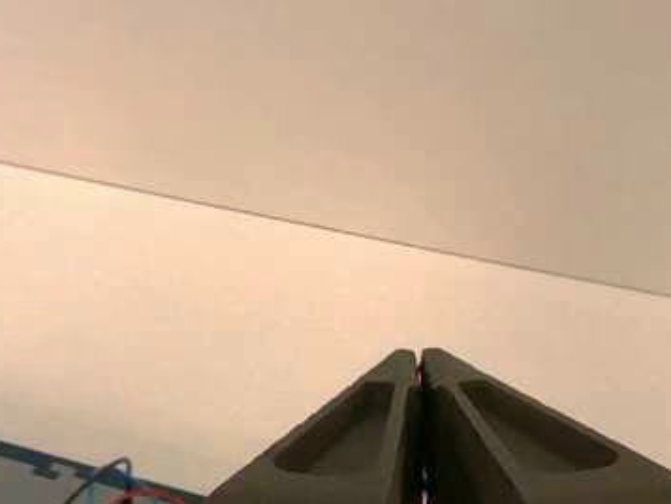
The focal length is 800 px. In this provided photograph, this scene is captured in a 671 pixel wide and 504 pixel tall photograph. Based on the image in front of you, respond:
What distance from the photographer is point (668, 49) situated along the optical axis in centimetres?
58.2

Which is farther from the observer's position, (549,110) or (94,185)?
(94,185)

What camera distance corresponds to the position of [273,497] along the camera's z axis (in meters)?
0.083

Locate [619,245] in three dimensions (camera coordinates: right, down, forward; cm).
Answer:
(25.3, -0.6, 70.0)

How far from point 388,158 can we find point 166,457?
1.051ft

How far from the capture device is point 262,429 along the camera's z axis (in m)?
0.599

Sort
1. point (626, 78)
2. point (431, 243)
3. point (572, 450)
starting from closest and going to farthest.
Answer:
point (572, 450)
point (626, 78)
point (431, 243)

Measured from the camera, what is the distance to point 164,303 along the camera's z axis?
706 millimetres

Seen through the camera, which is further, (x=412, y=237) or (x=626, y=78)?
(x=412, y=237)

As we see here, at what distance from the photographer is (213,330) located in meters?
0.680

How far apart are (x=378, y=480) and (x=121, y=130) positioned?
764 millimetres

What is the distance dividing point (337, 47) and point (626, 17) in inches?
9.15

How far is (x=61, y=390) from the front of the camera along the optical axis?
2.072 feet

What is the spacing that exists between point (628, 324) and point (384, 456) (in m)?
0.633

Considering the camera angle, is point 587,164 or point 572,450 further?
point 587,164

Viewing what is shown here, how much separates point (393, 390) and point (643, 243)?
2.067 ft

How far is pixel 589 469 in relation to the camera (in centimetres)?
8.7

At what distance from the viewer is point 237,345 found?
667mm

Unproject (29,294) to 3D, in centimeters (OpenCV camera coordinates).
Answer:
(-27.1, 3.8, 72.1)

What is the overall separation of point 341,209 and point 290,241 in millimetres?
58

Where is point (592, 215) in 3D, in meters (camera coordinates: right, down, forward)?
(0.226, -0.032, 0.689)

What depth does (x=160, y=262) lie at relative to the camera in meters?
0.753

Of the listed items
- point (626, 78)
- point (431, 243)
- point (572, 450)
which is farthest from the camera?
point (431, 243)
